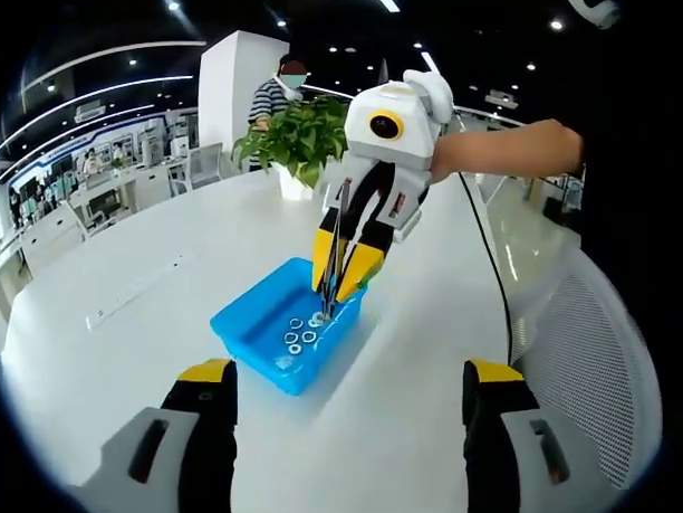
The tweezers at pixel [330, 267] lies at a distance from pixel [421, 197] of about 10 centimeters.
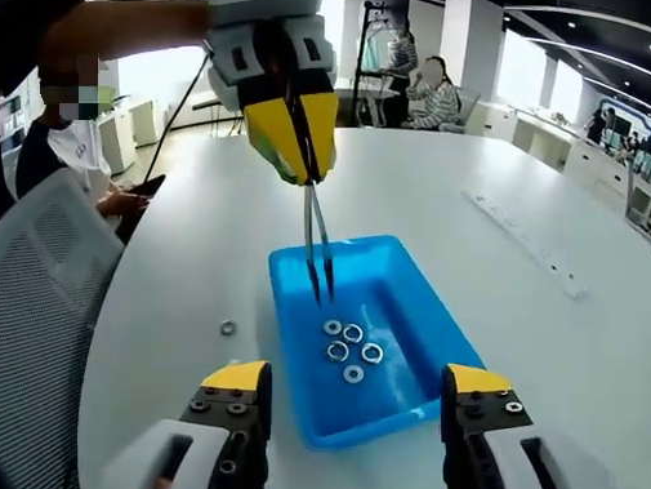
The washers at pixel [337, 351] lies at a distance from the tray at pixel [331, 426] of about 6 centimeters.
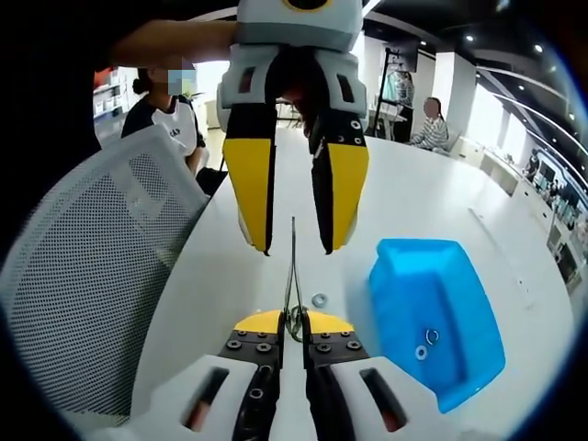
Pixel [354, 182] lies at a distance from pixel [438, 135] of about 233 centimeters.
